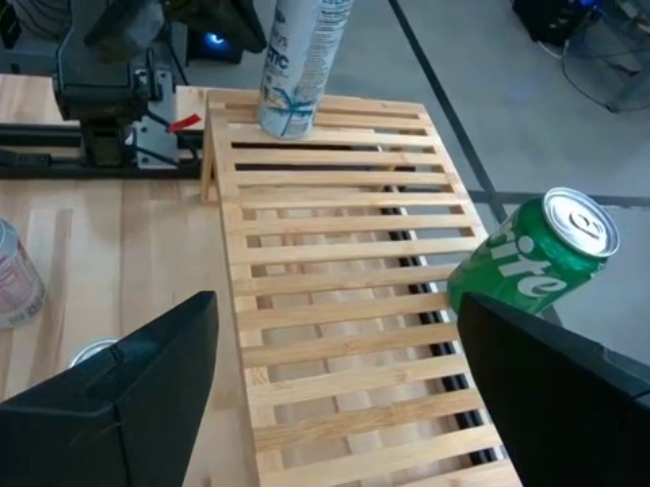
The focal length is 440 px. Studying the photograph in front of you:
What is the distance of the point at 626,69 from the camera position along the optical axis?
3.110 m

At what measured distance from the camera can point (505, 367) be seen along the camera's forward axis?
8.8cm

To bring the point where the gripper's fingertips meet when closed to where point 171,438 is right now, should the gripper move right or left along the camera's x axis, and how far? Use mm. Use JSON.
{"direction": "left", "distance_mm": 34}

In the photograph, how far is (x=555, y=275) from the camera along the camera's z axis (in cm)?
28.6

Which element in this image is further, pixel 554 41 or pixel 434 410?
pixel 554 41

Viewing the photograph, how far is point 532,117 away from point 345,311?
2647 mm

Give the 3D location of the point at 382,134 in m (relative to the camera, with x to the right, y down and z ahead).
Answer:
(0.062, -0.119, 0.481)

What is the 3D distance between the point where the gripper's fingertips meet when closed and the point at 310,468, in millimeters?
208

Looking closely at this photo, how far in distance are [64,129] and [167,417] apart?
23.03 inches

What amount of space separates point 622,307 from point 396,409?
2016 millimetres

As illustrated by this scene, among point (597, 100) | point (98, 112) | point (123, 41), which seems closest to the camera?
point (123, 41)

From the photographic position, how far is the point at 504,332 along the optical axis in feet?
0.290

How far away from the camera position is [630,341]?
1813 millimetres

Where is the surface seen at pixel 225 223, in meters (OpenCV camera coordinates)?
(-0.082, -0.016, 0.359)

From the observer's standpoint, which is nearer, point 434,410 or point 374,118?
point 434,410

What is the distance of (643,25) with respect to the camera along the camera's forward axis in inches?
118.36

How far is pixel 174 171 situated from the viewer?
562mm

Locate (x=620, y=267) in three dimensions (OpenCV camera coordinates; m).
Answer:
(1.356, 0.109, 2.055)

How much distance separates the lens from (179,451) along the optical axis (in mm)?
80

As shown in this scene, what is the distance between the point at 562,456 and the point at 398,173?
39.0cm

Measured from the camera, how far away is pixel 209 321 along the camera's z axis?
9.5 centimetres

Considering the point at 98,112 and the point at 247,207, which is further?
the point at 98,112

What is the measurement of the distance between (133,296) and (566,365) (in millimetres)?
474

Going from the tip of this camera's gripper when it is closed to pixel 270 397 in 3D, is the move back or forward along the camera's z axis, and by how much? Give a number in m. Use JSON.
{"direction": "forward", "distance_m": 0.184}

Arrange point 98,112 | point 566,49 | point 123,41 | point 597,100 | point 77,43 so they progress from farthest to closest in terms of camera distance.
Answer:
point 566,49
point 597,100
point 98,112
point 77,43
point 123,41

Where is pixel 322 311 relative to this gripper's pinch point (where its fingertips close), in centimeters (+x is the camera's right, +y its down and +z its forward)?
(-0.8, 3.5, 22.9)

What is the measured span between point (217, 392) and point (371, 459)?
0.210m
